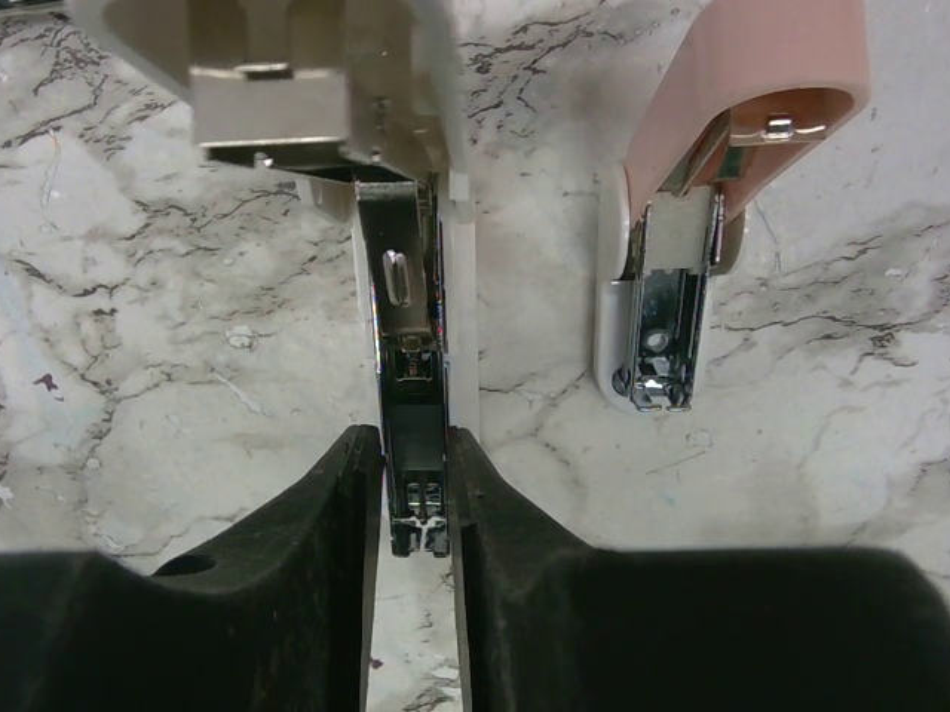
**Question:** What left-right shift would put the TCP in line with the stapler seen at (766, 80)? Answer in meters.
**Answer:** right by 0.047

